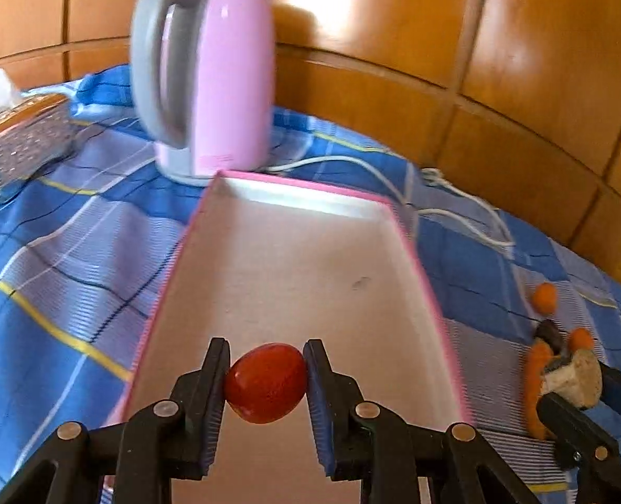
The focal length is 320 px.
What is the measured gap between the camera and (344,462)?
6.3 centimetres

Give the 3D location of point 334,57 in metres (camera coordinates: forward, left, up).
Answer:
(0.430, -0.046, 0.297)

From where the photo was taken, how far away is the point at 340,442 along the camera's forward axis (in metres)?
0.07

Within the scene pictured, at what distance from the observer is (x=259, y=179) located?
0.32 m

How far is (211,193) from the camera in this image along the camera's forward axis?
282 millimetres

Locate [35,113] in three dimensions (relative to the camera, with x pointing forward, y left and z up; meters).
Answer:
(0.259, 0.328, 0.178)

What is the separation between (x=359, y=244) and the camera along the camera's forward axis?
12.02 inches

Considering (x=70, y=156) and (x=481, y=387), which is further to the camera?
(x=70, y=156)

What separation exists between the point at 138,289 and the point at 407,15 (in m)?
0.50

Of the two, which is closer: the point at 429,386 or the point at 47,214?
the point at 429,386

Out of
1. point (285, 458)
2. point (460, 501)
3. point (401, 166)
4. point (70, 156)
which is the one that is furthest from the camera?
point (401, 166)

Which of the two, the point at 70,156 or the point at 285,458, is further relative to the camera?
the point at 70,156

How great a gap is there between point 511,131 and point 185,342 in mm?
556

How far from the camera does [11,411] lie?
106mm

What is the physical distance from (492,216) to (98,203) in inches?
21.20

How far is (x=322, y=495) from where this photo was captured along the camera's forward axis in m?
0.13

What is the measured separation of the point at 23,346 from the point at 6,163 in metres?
0.25

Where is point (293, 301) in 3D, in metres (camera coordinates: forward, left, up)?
(0.232, 0.012, -0.036)

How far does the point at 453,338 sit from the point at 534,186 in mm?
421

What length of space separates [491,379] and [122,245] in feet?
1.07

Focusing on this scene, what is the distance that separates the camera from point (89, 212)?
263 mm

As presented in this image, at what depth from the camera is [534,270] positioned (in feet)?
1.26

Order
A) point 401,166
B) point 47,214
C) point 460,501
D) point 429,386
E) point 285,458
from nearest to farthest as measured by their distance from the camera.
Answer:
point 460,501 → point 285,458 → point 429,386 → point 47,214 → point 401,166
